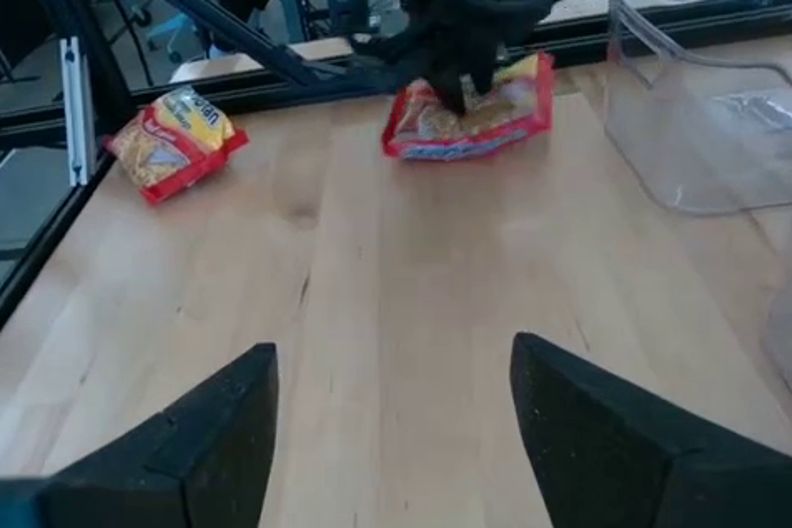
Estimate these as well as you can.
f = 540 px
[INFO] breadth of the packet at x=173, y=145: 0.10 m
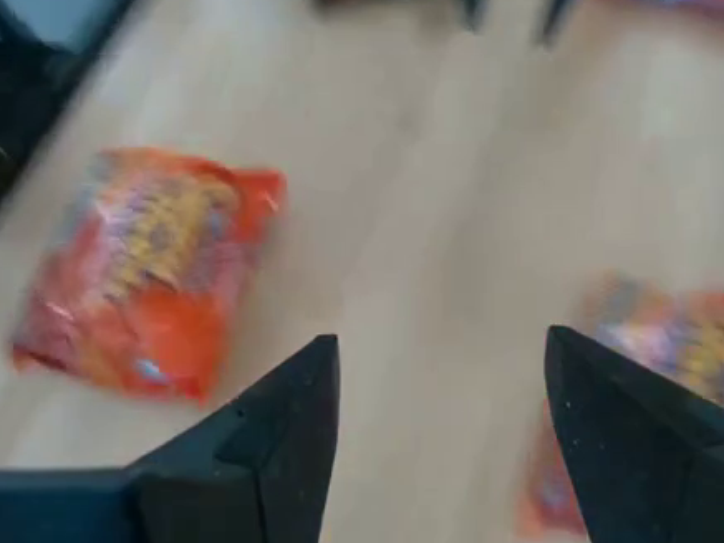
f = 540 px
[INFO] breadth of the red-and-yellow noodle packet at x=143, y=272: 0.10 m
